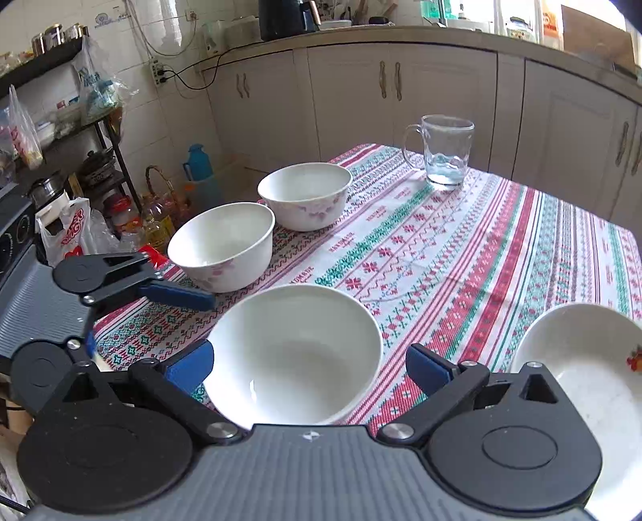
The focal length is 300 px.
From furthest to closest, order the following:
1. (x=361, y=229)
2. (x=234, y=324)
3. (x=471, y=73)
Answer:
(x=471, y=73)
(x=361, y=229)
(x=234, y=324)

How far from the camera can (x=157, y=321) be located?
0.28 meters

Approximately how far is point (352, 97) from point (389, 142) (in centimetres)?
22.9

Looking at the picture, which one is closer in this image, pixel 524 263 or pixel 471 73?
pixel 524 263

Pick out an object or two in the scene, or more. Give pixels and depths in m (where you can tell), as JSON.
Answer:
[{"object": "glass mug", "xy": [443, 150]}, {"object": "white bowl", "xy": [295, 353], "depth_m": 0.215}, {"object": "table", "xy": [502, 249], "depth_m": 0.290}]

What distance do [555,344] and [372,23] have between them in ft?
5.13

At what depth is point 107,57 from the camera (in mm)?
751

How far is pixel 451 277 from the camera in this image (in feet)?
0.88

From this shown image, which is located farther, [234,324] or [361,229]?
[361,229]

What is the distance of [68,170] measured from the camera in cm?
110.8

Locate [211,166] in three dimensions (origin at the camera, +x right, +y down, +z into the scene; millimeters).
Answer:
(-583, -635, 1606)

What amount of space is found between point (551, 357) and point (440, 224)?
0.21 meters

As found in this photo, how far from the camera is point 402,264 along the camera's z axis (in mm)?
293

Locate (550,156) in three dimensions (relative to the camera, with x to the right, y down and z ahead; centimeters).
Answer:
(72.8, -36.0, 63.6)

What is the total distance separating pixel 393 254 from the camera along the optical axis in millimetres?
306

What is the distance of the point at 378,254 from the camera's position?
31.0 cm

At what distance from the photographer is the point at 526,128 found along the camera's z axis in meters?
0.64

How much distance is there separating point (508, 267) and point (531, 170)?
0.73 meters
